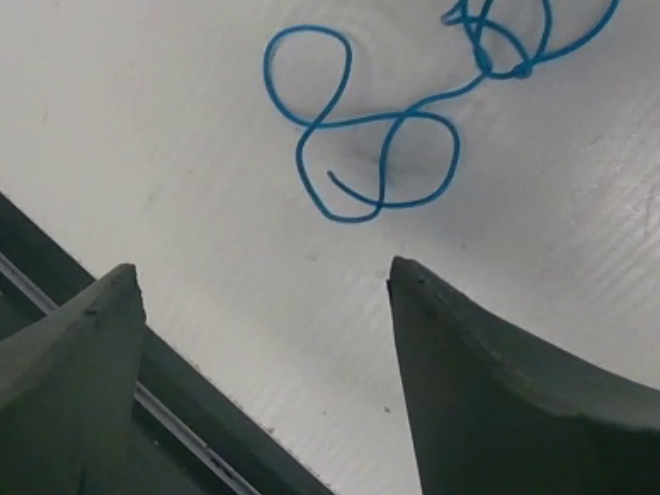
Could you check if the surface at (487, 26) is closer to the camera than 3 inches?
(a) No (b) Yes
a
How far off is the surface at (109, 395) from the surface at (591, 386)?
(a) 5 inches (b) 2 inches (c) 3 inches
c
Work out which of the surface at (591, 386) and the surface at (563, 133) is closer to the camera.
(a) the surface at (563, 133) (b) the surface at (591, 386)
b
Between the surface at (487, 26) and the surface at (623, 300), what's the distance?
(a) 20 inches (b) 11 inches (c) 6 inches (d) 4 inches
d
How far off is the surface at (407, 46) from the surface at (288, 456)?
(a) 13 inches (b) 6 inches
b
